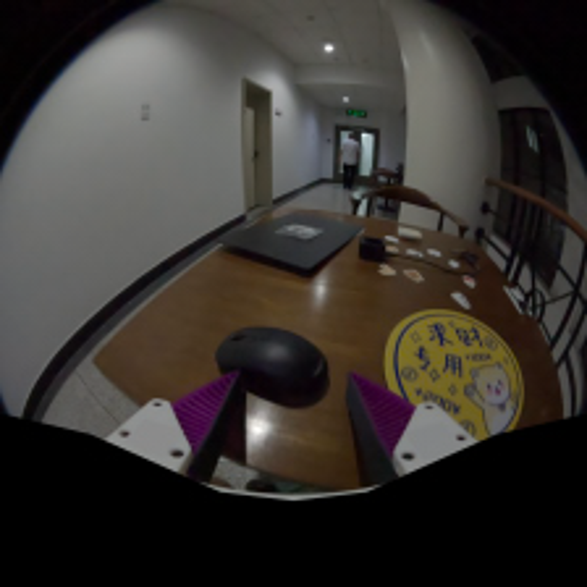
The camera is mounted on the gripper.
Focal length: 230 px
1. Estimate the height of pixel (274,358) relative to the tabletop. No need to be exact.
4 centimeters
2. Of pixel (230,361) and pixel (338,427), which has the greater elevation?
pixel (230,361)
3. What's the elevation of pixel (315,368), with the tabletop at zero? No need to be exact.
3 centimeters
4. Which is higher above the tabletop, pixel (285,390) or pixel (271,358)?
pixel (271,358)
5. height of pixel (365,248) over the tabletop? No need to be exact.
2 centimeters
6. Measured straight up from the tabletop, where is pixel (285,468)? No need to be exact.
0 centimeters
